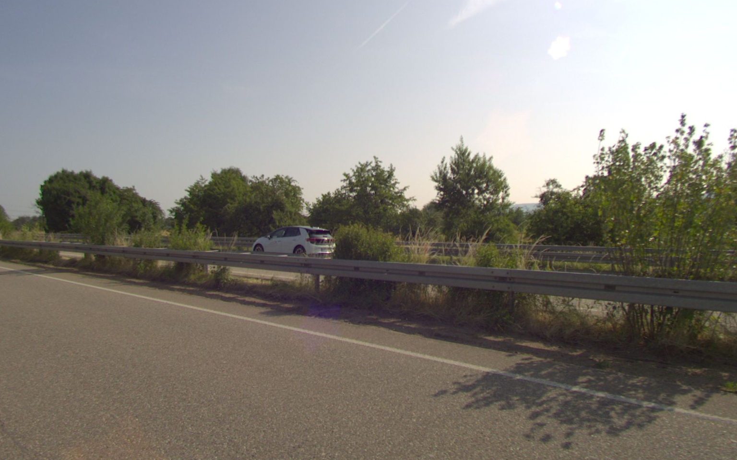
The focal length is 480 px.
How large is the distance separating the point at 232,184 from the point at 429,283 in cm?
4412

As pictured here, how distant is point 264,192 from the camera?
2115 inches

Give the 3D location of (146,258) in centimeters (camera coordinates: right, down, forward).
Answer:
(-621, 77, 1318)

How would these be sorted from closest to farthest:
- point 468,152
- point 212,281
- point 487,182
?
point 212,281 < point 487,182 < point 468,152

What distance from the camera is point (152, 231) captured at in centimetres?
1393

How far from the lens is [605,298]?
584 centimetres

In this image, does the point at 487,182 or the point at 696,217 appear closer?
the point at 696,217

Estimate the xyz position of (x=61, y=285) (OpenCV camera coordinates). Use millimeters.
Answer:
(-7357, 1301, 11280)

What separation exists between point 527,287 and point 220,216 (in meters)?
44.1

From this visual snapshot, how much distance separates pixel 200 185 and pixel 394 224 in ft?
75.4

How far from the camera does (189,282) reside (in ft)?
37.6

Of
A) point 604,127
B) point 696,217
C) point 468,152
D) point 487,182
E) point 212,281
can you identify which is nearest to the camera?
point 696,217

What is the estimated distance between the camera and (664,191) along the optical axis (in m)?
5.60

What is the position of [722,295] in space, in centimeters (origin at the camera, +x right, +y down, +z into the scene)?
(366, 66, 510)

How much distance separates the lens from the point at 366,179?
39919 millimetres

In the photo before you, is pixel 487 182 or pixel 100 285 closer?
pixel 100 285

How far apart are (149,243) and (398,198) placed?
24841mm

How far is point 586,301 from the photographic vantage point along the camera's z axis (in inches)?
242

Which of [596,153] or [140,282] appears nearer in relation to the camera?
[596,153]

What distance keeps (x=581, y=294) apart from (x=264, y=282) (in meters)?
7.79

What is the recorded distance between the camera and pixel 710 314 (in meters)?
5.36

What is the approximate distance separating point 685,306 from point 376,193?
33.0 metres

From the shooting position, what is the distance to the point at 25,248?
20.3m
